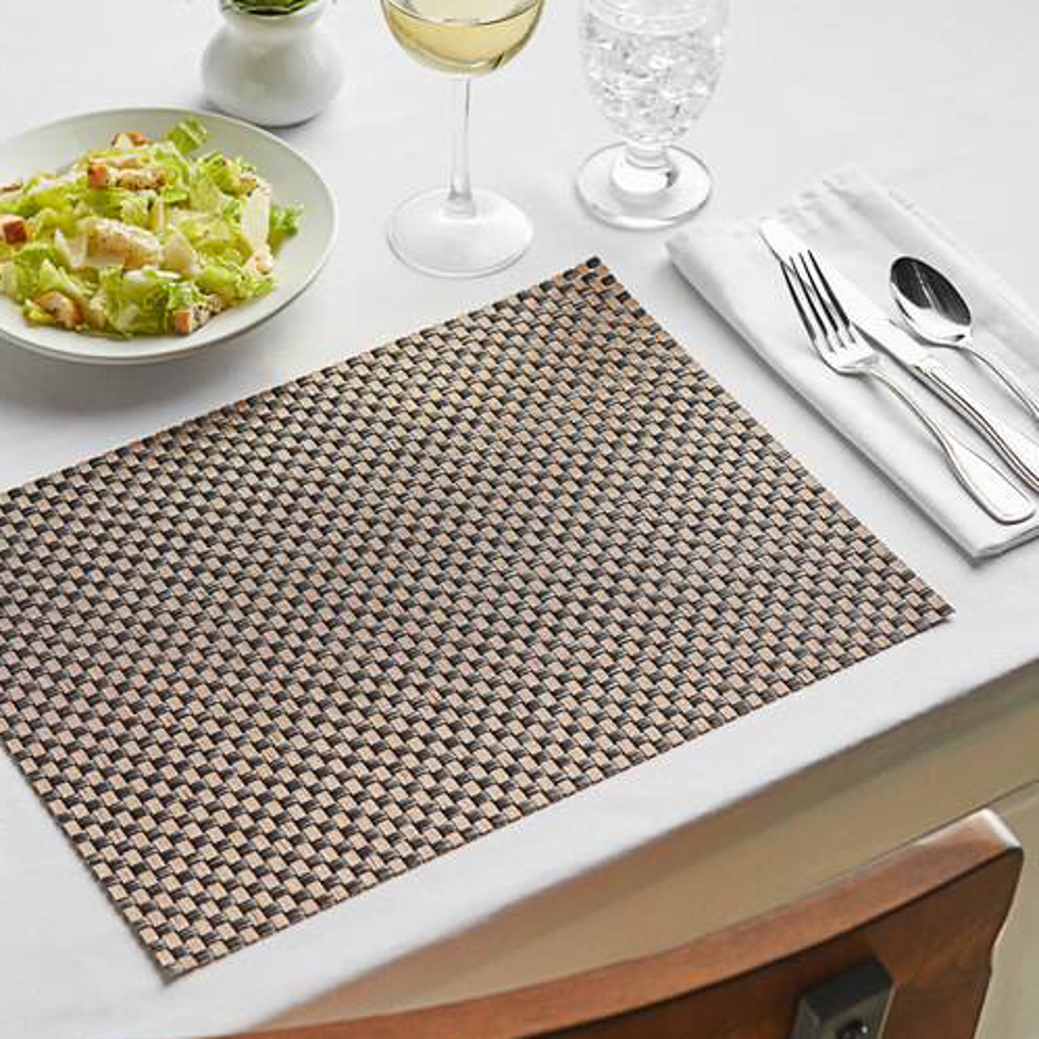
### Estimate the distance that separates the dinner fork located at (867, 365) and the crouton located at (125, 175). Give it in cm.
~37.3 centimetres

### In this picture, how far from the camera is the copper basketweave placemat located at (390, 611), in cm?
~122.0 centimetres

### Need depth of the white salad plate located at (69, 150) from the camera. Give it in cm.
~140.7 centimetres

